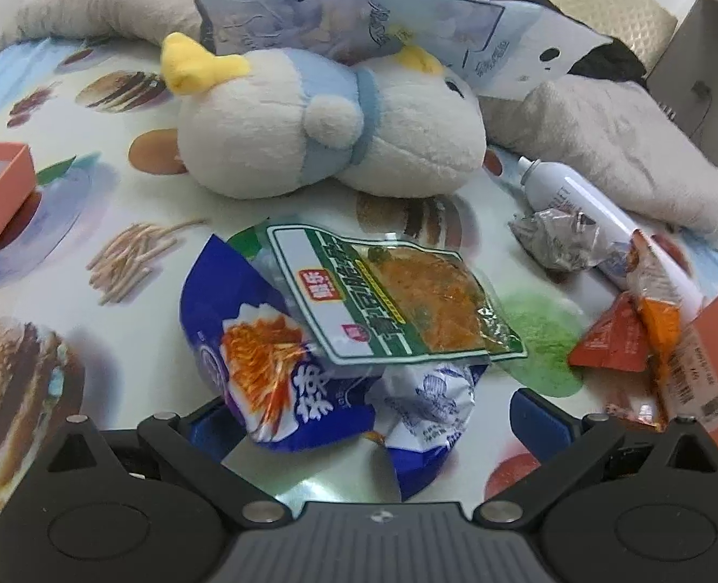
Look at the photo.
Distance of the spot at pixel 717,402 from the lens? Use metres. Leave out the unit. 0.205
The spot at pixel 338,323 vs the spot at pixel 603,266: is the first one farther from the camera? No.
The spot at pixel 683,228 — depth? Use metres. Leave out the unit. 0.514
